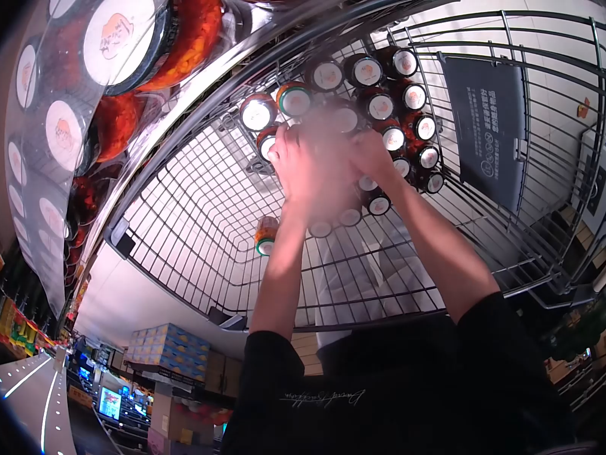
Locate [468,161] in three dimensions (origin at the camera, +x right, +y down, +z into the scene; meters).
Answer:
(0.318, -0.128, 0.354)

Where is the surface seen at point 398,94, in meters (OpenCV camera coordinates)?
(0.197, -0.280, 0.404)

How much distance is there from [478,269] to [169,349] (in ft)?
11.647

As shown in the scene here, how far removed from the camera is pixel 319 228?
55.7 cm

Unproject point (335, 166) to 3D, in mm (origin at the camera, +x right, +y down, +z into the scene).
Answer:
(77, -146, 539)

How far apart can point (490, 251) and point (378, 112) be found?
36.0 cm

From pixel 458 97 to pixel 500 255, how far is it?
31.4 cm

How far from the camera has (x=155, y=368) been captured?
2.356m

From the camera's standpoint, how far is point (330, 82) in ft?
1.103

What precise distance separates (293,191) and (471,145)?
1.119 ft

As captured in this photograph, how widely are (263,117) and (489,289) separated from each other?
1.389 ft

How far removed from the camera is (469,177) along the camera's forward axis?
38.1 centimetres

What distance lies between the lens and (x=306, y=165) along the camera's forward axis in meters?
0.400

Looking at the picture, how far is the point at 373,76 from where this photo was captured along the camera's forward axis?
0.334 meters

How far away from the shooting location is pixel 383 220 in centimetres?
52.8

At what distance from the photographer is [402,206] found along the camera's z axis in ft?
1.046

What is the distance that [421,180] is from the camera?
1.656ft
